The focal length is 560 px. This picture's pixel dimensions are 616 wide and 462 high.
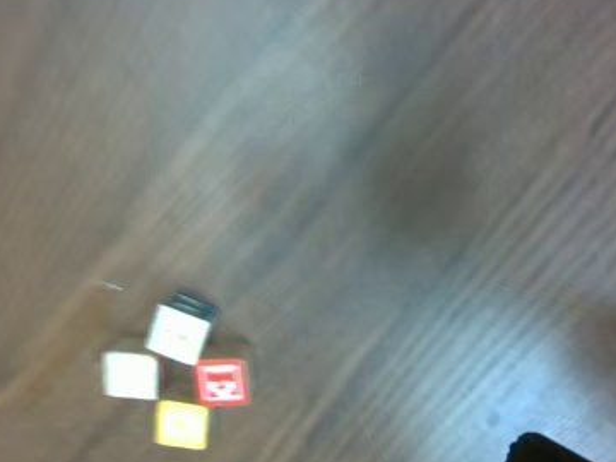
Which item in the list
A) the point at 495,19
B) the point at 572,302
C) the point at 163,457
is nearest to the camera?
the point at 495,19

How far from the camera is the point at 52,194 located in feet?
1.089

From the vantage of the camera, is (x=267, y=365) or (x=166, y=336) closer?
(x=166, y=336)

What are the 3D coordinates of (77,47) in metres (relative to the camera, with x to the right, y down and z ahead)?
(-0.134, -0.107, 0.315)

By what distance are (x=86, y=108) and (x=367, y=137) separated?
6.54 inches

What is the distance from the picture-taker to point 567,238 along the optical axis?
33.5cm

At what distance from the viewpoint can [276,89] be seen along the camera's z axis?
32.0cm

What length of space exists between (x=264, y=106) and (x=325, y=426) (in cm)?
20.6

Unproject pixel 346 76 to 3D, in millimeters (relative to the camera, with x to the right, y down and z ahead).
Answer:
(20, -86, 318)

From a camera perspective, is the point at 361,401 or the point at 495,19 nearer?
the point at 495,19

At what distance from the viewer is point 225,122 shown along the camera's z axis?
32.3 cm

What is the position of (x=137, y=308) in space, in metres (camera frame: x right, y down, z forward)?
(-0.110, 0.050, 0.346)

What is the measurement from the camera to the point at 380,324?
346 mm

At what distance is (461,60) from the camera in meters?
0.316

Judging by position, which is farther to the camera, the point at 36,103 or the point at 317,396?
the point at 317,396

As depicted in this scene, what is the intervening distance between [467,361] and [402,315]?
50mm

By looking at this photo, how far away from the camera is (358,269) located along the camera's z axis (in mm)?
339

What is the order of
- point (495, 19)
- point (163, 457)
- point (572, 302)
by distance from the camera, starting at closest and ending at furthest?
1. point (495, 19)
2. point (572, 302)
3. point (163, 457)

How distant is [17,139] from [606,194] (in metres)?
0.346

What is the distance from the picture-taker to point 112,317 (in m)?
0.347

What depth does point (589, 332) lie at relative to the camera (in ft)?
1.133

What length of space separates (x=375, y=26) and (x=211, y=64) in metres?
0.093

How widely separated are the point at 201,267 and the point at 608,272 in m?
0.239
